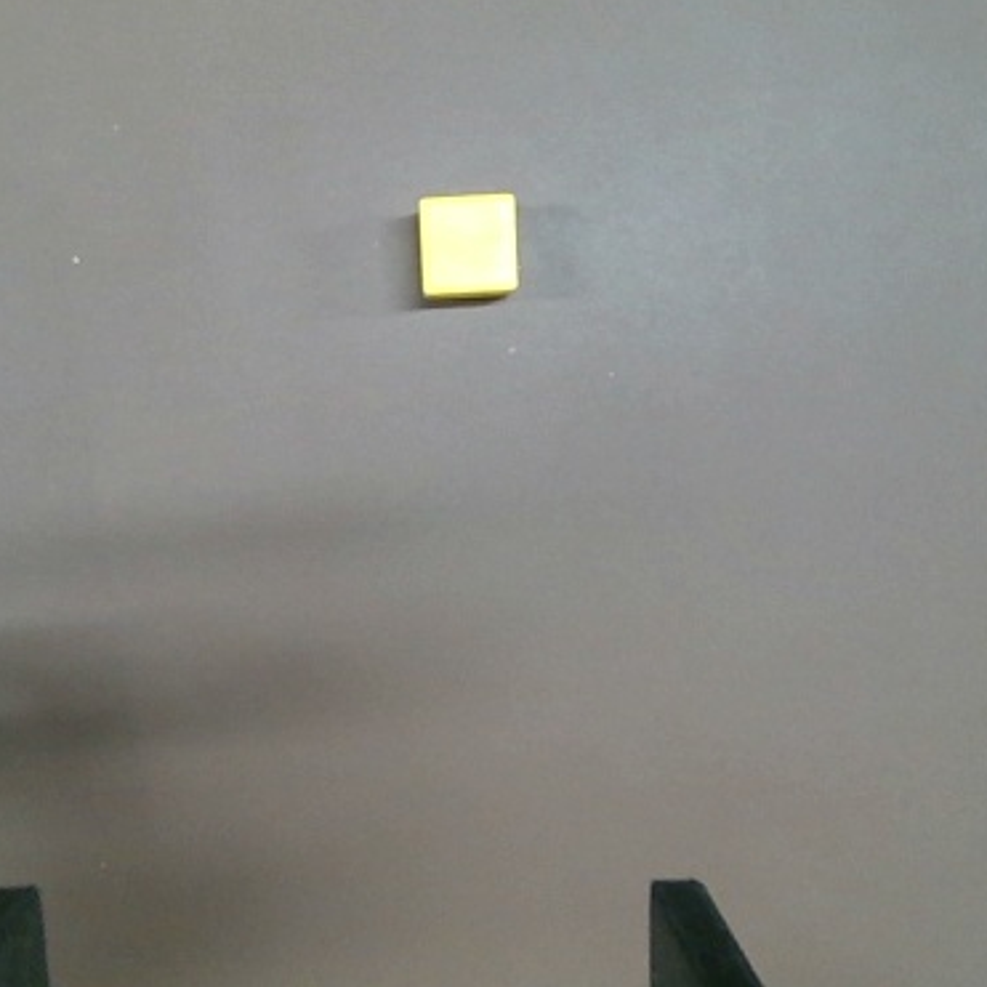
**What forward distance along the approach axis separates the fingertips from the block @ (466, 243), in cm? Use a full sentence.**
Moving straight along its axis, the tool tip reaches the level of the block @ (466, 243) after 40.4 cm.

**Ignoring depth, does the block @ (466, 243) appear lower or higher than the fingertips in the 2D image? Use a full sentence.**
The block @ (466, 243) is higher in the 2D image.

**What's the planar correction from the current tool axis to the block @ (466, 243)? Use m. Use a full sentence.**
To line the gripper up with the block @ (466, 243) in its own frame, it should move 0.041 m right and 0.164 m up.

